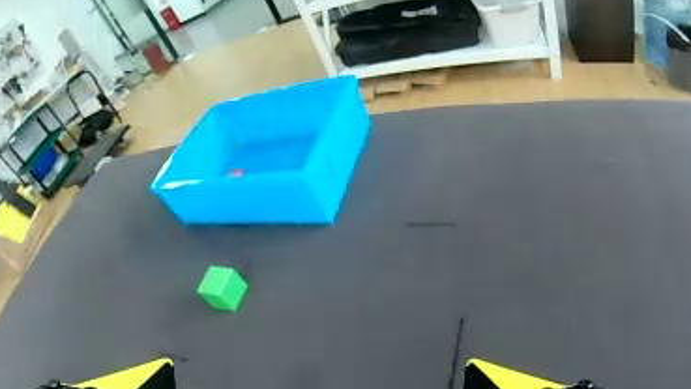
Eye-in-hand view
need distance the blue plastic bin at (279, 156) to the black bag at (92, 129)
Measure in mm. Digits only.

3599

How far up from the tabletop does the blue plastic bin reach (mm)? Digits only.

73

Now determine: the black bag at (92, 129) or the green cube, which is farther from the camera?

black bag

